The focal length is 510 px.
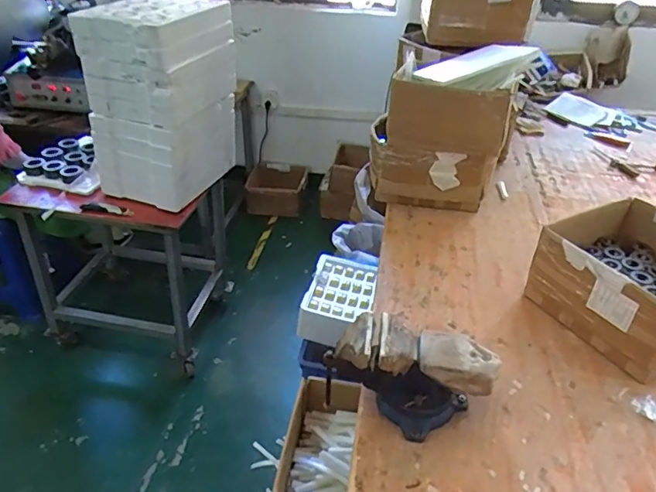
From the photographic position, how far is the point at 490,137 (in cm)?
136.4

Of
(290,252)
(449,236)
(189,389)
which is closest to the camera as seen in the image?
(449,236)

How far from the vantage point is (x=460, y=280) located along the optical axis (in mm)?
1231

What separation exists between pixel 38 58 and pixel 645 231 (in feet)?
6.29

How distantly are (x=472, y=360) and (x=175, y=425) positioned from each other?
1182 mm

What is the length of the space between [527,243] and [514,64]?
0.46 m

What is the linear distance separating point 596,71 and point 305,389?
2134 millimetres

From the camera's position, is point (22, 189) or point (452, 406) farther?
point (22, 189)

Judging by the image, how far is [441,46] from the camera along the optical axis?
5.767ft

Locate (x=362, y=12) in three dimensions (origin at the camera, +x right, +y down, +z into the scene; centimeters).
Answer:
(17.7, -119.6, 262.6)

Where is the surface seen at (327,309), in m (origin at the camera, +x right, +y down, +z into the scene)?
(-0.001, 0.191, 1.530)

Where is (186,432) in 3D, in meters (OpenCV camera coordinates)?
(-0.459, 0.607, 1.663)

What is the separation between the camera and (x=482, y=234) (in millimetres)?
1396

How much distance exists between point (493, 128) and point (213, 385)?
1289 mm

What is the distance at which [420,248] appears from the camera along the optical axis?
1.33m

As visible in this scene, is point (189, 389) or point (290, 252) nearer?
point (189, 389)

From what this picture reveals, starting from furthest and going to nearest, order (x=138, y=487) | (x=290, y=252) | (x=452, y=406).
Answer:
(x=290, y=252) → (x=138, y=487) → (x=452, y=406)

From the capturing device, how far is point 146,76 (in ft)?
4.28

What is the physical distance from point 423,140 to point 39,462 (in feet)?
4.94

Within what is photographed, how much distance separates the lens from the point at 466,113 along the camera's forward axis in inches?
52.20

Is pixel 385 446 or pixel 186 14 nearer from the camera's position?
pixel 385 446

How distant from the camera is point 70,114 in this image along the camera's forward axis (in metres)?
1.95

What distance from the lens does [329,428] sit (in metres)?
1.22
